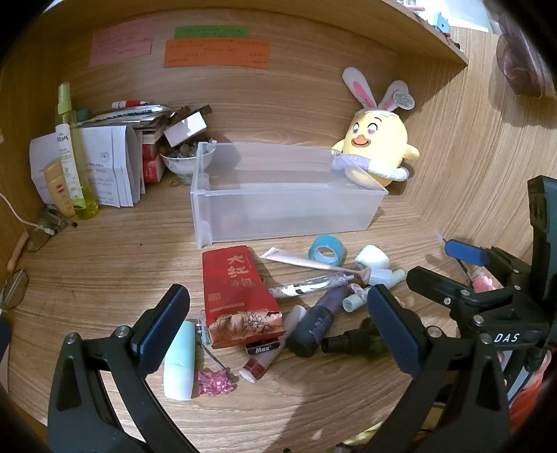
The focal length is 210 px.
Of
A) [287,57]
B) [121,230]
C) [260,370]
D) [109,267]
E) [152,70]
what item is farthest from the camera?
[287,57]

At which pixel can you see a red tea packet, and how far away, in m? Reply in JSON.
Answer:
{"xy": [236, 292], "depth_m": 0.168}

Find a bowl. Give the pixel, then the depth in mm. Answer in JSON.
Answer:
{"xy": [188, 161], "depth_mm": 326}

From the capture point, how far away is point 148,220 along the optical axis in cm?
26.9

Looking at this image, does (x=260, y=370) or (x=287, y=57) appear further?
(x=287, y=57)

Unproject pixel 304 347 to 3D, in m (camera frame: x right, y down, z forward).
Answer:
(0.020, 0.095, 0.146)

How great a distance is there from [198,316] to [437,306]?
0.948 ft

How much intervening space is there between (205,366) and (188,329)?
0.035 meters

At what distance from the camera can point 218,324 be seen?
132 millimetres

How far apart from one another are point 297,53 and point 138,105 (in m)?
0.333

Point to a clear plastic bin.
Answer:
(288, 206)

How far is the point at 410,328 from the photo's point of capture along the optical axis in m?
0.064

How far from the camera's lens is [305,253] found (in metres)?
0.266

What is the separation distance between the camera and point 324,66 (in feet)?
1.195

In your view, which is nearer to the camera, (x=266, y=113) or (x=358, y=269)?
(x=358, y=269)

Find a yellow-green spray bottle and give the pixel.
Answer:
(71, 149)

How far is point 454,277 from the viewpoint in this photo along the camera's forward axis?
0.843ft

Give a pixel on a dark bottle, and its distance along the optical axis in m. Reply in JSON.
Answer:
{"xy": [352, 340], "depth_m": 0.149}

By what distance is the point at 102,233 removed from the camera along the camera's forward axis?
0.755 ft

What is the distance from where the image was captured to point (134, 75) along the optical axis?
0.268 metres

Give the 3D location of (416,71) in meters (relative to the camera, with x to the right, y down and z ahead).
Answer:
(0.320, -0.353, 0.318)

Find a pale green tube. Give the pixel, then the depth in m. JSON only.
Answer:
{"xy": [180, 359], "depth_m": 0.130}

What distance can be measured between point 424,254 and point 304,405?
29.6 cm
